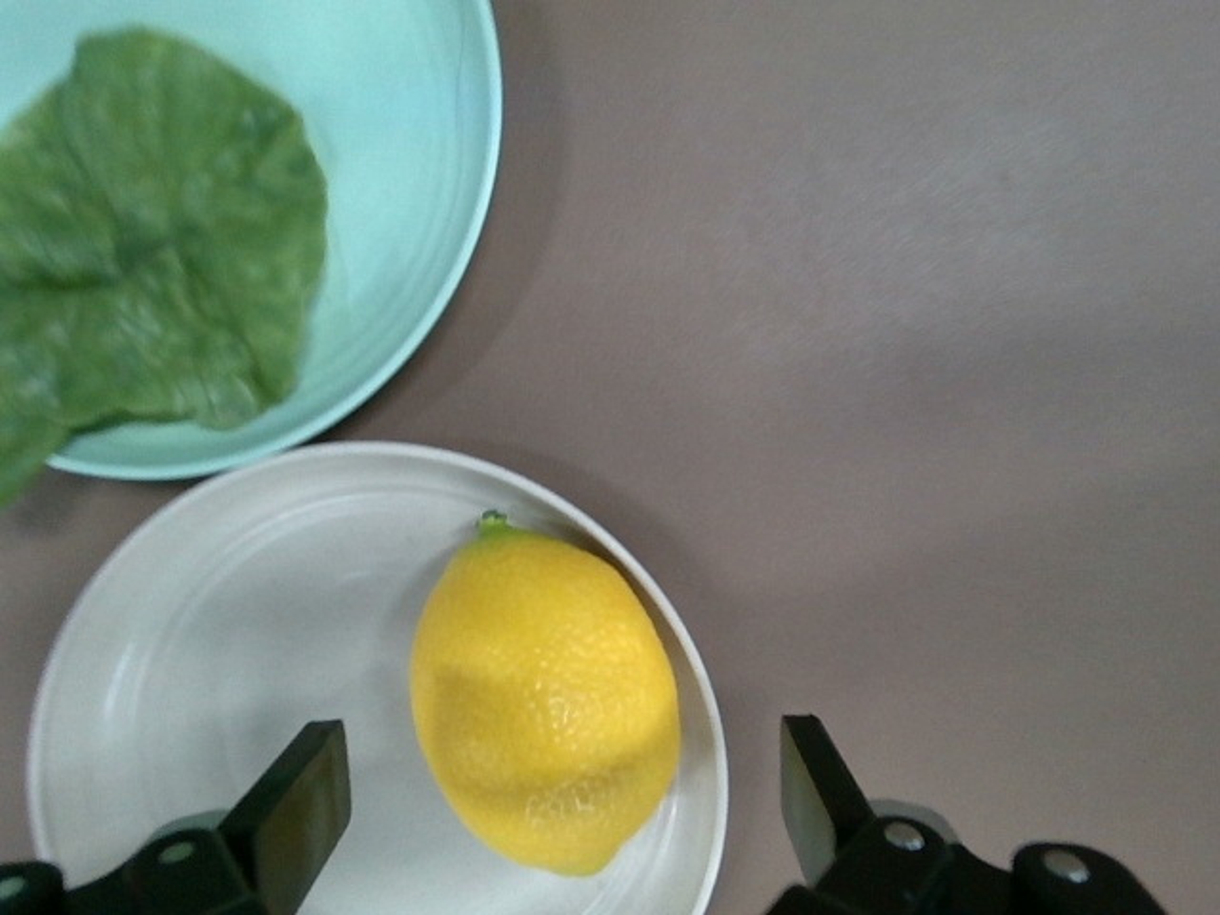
(1) I'd like the distance from the camera to the wrinkly green lettuce leaf. In mm, please. No need to be exact. Just the number.
Solution: 206
(2) i need the depth for the lemon
In mm, please. No need to be exact. Just the number.
Solution: 165
(3) Would you mind estimating how wide the lemon is? In mm, please. No need to be exact. Just the number.
Solution: 70
(4) If you stretched a string from the lemon at (544, 694) straight to the wrinkly green lettuce leaf at (162, 185), how long would it be? In mm, please. No need to be exact. Just the number.
Solution: 176
